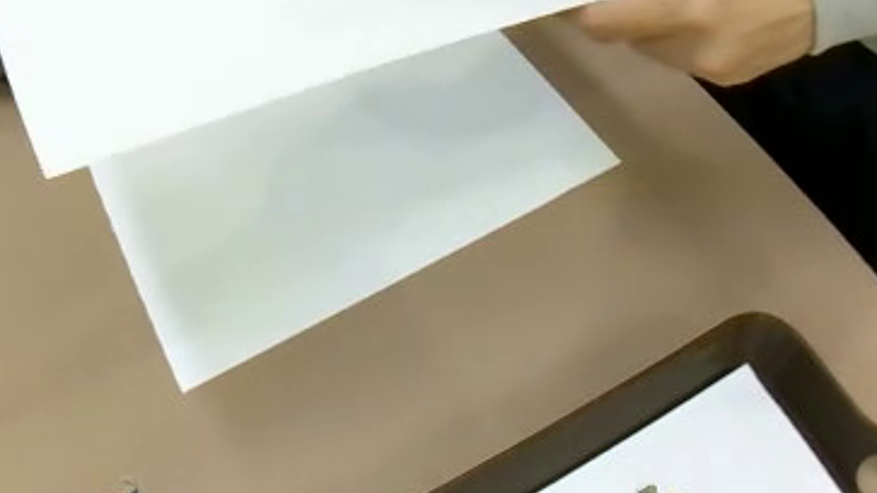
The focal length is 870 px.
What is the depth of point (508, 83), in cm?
56.3
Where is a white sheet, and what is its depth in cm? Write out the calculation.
Location: (262, 221)
Edges: (135, 281), (540, 79)
Apparent size = √((540 − 135)² + (281 − 79)²) = 453 px
Actual size ≈ 29.1 cm
Depth = focal length × actual size / apparent size = 870 × 29.1 / 453 = 55.9 cm
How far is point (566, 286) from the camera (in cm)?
48.1
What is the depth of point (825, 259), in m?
0.47
